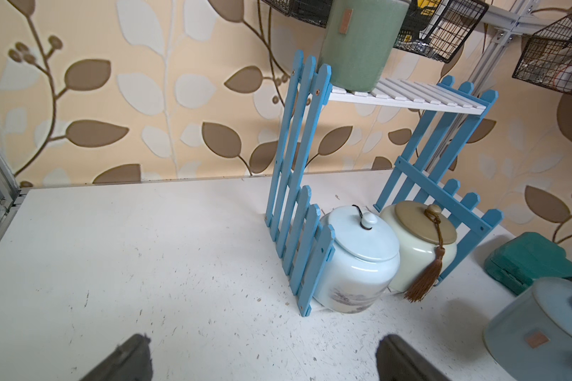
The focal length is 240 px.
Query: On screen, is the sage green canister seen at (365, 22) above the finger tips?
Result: Yes.
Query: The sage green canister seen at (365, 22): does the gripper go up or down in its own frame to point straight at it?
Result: Up.
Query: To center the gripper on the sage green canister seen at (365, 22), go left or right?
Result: Right.
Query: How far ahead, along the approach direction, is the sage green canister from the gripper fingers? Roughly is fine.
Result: Approximately 23 centimeters.
